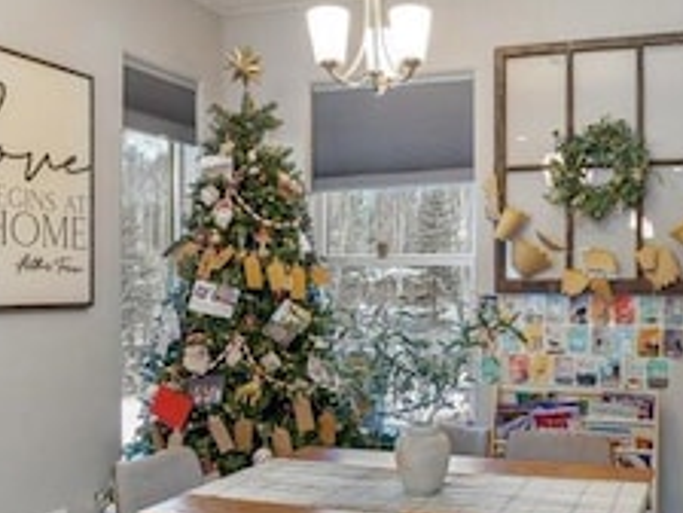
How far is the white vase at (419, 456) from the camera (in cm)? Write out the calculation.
Edges: (423, 423), (423, 497)
True size ≈ 20.9 cm
Size in pixels = 497 − 423 = 74 px
Focal length ≈ 870 px
Depth = focal length × true size / size in pixels = 870 × 20.9 / 74 = 245.7 cm
